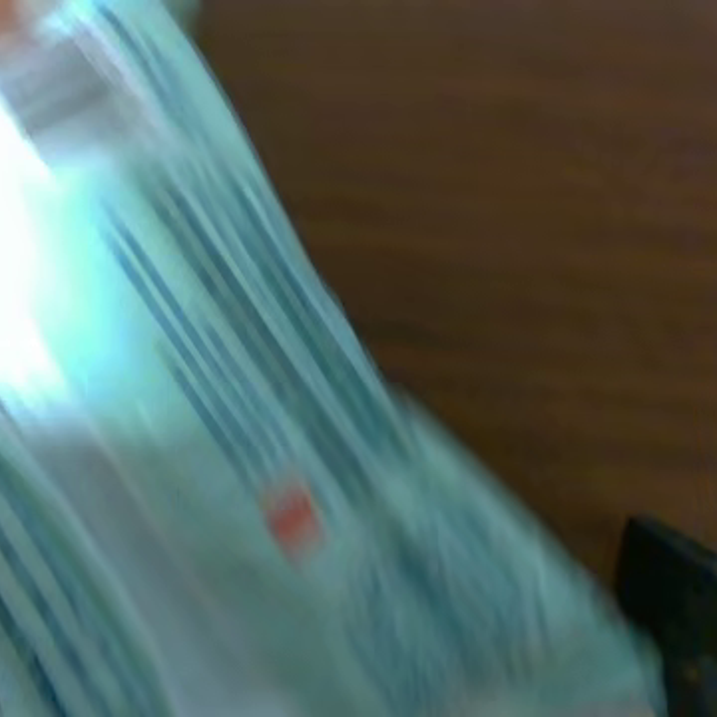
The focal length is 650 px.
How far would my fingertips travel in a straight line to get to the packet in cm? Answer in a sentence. The packet is 5.8 centimeters away.
